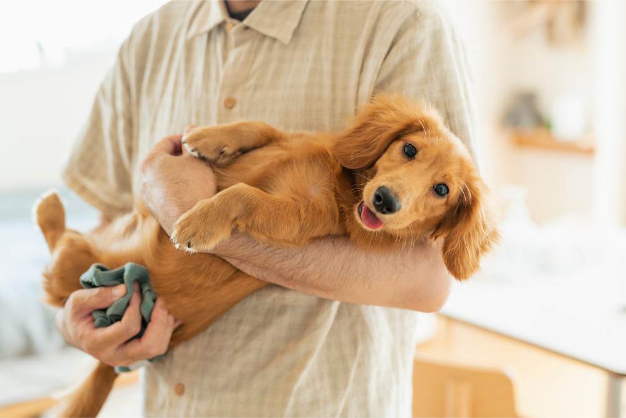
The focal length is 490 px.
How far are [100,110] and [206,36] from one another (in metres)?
0.47

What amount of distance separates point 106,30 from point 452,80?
14.4ft

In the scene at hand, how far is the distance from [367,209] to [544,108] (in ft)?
14.5

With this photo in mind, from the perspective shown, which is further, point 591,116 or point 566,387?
point 591,116

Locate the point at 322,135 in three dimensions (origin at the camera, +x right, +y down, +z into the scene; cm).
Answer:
(2, -18, 124)

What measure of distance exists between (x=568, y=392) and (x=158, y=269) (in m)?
3.49

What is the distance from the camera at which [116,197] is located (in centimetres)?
158

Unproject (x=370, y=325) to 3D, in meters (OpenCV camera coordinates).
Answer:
(0.14, 0.28, 1.20)

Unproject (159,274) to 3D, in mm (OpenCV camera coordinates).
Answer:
(-395, 167, 1266)

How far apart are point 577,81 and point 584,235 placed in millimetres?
2361

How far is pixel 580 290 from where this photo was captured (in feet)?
7.88

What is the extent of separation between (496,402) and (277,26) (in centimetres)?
147

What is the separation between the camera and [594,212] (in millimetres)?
4191

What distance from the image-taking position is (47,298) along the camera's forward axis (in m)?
1.41

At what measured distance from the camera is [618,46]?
12.5 feet

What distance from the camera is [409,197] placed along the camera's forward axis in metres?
1.15

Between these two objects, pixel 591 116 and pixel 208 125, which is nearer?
pixel 208 125

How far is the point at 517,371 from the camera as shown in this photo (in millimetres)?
3877

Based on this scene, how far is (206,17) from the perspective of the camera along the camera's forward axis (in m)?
1.36

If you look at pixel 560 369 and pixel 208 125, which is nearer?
pixel 208 125

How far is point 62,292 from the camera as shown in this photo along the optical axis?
1.36 meters

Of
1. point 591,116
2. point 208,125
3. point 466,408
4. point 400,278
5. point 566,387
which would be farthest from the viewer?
point 591,116

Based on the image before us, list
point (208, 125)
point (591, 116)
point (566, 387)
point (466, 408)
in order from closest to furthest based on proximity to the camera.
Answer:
point (208, 125) < point (466, 408) < point (566, 387) < point (591, 116)
